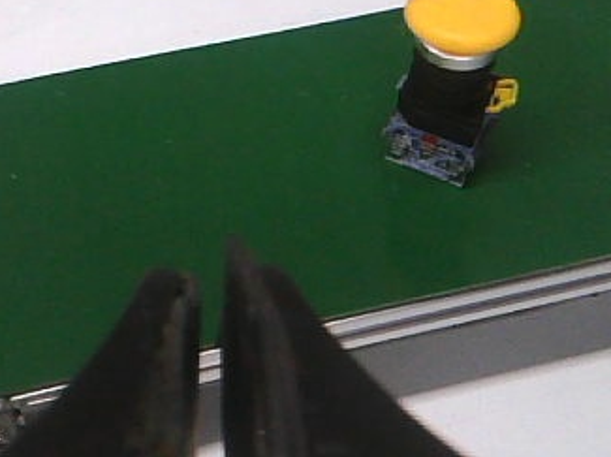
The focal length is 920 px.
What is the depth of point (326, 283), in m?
0.330
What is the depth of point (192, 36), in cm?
52.7
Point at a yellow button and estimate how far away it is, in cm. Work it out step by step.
Pixel: (461, 15)
Endpoints: (405, 15), (519, 15)
Span in the image = 519 - 405 = 114 px
Actual span ≈ 3.7 cm
Distance = focal length * actual span / span in the image = 920 * 3.7 / 114 = 29.9 cm
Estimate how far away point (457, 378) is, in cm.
37.1
